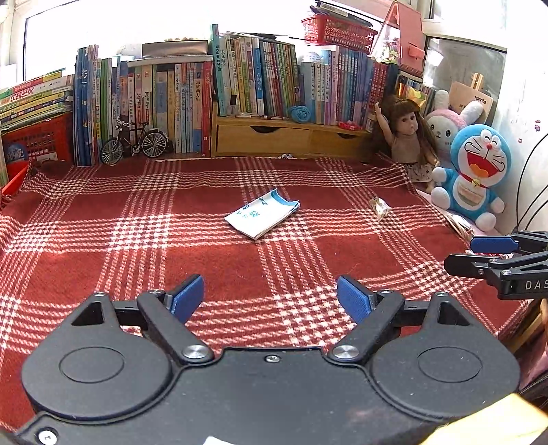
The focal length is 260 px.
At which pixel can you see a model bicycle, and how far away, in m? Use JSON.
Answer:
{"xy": [135, 140], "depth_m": 0.538}

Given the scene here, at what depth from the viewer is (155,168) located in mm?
505

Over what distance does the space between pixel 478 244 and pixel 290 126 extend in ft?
1.713

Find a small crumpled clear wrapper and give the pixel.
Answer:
[379, 207]

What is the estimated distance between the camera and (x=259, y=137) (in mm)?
610

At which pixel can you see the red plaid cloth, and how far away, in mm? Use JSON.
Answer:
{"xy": [171, 246], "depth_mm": 312}

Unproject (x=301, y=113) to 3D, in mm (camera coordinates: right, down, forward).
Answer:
(73, -256, 603)

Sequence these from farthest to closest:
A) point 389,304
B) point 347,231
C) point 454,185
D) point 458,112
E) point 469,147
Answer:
point 458,112 → point 454,185 → point 469,147 → point 347,231 → point 389,304

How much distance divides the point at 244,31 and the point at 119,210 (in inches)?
20.87

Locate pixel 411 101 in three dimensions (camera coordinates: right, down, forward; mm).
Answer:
(363, -298, 549)

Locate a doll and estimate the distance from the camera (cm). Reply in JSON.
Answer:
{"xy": [407, 136], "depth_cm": 59.0}

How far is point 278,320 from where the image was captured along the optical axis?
24.7cm

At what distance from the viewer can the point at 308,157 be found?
668 mm

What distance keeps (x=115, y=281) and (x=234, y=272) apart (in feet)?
0.470

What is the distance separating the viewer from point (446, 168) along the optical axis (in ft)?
1.730

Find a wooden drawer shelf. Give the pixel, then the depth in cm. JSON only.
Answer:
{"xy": [274, 136], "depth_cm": 61.9}

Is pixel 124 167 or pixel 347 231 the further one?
pixel 124 167

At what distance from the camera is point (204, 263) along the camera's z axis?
29.7 cm

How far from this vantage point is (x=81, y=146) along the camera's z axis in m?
0.472

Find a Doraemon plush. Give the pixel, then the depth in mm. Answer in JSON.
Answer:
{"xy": [476, 170], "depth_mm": 450}

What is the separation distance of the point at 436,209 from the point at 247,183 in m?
0.431

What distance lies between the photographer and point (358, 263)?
1.092ft

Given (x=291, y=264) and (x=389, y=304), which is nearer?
(x=389, y=304)
